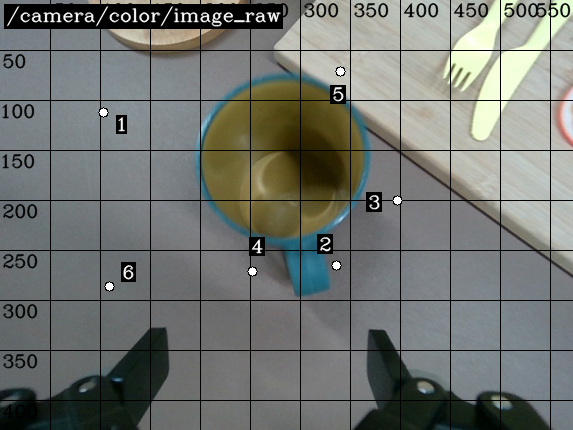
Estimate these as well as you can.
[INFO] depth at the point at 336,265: 248 millimetres.
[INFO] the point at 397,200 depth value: 255 millimetres.
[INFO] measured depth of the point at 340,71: 257 millimetres.
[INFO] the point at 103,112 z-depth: 276 millimetres.
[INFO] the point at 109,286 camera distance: 251 millimetres.
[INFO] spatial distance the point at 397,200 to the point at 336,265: 66 millimetres.
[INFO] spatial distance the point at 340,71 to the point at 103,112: 189 millimetres.
